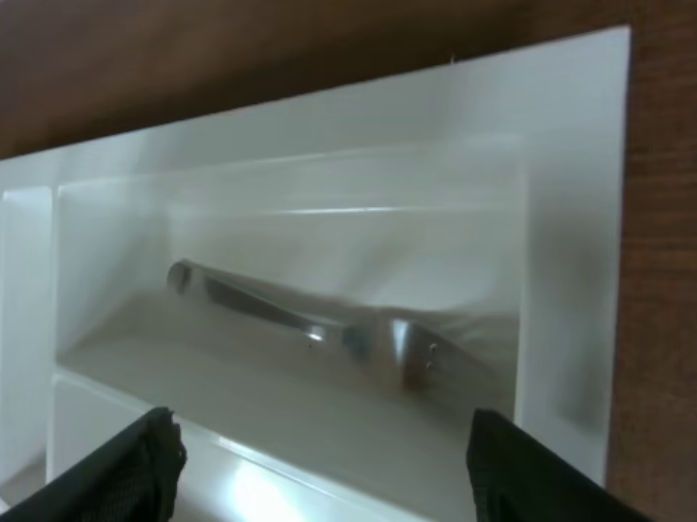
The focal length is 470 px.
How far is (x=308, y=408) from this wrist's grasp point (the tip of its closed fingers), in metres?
0.092

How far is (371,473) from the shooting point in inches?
5.68

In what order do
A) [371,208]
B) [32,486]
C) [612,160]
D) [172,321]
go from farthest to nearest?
[32,486] → [172,321] → [371,208] → [612,160]

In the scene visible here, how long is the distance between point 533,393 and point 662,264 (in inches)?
2.36

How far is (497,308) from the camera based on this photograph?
15.6 cm

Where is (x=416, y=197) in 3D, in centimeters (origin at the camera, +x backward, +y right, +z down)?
(-17.2, 2.4, -2.3)

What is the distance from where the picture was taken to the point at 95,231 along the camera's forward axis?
0.846 ft

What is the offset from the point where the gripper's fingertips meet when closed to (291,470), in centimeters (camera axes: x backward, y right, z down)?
(-5.6, -1.2, 3.3)

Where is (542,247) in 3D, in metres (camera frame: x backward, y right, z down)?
(-0.106, 0.043, -0.003)

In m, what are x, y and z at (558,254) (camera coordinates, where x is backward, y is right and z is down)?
(-0.104, 0.045, -0.001)

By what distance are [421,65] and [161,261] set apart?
0.175 metres

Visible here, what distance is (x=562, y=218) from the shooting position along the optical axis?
104 mm

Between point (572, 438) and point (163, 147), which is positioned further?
point (163, 147)

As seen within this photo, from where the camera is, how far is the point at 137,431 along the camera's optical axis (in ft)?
0.253

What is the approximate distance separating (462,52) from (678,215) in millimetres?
86

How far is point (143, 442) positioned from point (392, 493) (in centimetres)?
8.3

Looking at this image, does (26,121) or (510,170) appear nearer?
(510,170)

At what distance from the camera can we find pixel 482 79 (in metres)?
0.112

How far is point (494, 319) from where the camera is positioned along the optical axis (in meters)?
0.157

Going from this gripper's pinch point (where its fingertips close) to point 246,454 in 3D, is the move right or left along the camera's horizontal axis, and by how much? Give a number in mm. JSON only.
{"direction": "left", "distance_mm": 30}

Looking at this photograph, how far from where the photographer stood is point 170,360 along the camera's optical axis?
233 millimetres

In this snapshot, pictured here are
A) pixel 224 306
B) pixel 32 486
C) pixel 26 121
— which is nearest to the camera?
pixel 224 306

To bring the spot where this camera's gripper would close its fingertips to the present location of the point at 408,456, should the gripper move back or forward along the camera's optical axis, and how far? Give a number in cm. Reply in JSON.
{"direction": "forward", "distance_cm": 5.5}

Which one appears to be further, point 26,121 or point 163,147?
point 26,121

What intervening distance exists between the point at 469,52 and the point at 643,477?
142 mm

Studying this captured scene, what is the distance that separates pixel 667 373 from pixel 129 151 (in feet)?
0.687

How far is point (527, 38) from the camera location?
155 mm
